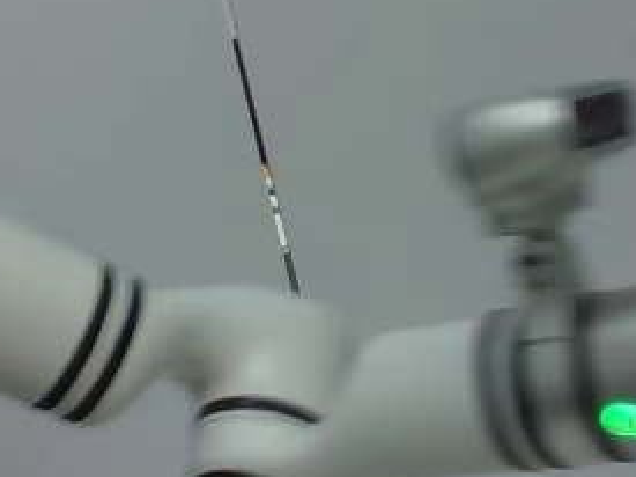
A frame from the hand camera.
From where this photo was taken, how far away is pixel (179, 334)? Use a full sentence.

The z-distance from the camera to pixel (179, 334) is 531 mm.

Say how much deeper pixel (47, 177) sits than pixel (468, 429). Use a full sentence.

The front-to-back separation from pixel (468, 429) back to pixel (47, 177) is 326 mm.

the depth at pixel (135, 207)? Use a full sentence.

From where the picture was taken, pixel (135, 207) is about 831 mm away.

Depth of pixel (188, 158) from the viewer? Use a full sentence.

The camera is separated from pixel (188, 158) by 831 mm.

